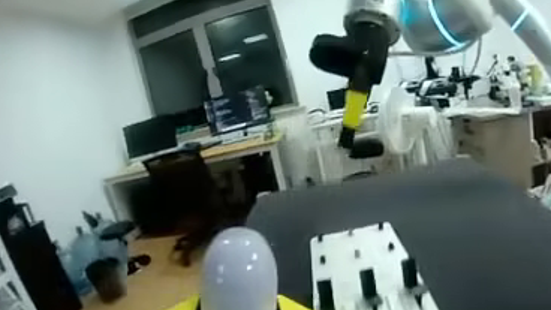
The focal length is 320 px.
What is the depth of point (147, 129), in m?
2.982
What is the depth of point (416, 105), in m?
1.747
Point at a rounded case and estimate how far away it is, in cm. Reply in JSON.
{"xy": [240, 291], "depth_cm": 8.8}
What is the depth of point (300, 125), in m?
2.914
